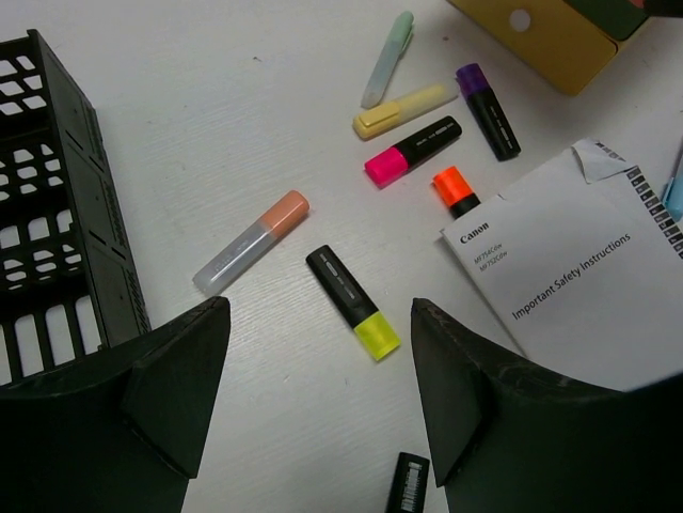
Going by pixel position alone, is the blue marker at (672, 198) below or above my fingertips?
above
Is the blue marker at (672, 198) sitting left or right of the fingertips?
right
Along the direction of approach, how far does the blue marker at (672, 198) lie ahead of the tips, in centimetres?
21.7
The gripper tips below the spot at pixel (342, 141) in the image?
yes
